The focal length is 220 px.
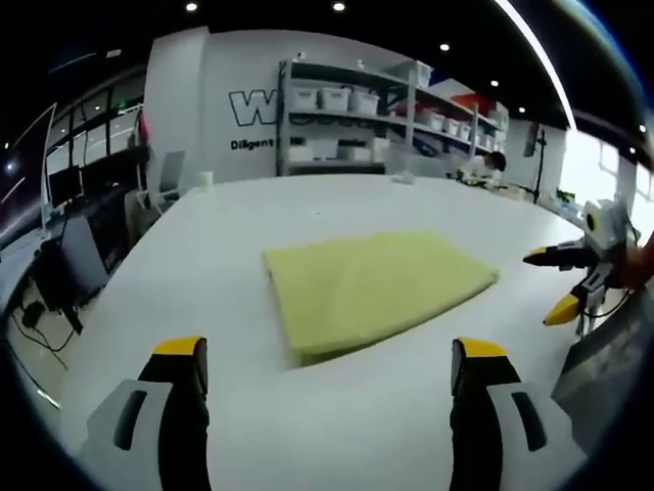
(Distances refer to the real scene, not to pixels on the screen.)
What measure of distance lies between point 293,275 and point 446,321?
213mm

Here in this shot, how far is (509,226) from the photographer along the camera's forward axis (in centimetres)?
58.3

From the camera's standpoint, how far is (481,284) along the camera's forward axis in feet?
0.92

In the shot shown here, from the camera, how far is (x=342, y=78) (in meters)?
2.10

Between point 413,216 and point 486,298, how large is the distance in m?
0.35

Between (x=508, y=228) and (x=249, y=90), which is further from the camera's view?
(x=249, y=90)

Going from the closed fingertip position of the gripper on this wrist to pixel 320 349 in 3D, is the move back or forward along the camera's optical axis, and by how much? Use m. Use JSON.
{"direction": "forward", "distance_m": 0.063}

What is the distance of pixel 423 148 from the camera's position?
125.82 inches

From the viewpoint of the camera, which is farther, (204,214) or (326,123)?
(326,123)

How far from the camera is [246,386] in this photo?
0.510 ft

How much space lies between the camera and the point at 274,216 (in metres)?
0.53

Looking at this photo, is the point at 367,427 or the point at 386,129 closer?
the point at 367,427

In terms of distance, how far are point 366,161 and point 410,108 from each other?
2.962 feet

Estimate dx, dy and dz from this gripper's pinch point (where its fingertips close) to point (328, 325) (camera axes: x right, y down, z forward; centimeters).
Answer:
(0.0, 3.4, 9.2)

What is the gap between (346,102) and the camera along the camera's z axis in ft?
6.31

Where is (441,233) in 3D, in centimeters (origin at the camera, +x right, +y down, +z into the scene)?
(27.0, -2.7, 48.0)

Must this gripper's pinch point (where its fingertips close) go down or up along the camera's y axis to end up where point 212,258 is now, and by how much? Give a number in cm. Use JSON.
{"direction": "up", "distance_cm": 2.7}

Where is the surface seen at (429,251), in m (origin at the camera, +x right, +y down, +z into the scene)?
(0.186, 0.012, 0.381)

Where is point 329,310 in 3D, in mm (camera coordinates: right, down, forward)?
(-2, 74, 238)

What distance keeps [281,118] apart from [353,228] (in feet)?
7.86

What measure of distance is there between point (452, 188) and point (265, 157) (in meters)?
2.16

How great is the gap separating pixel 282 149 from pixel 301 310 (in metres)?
2.04

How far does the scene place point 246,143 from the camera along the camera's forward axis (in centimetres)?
227.9

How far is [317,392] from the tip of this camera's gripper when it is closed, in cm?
8.6

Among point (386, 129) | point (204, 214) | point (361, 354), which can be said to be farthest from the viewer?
point (386, 129)

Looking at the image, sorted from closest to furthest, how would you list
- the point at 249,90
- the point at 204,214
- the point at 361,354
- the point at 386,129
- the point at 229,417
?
the point at 229,417, the point at 361,354, the point at 204,214, the point at 249,90, the point at 386,129

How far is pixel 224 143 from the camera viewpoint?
7.098 ft
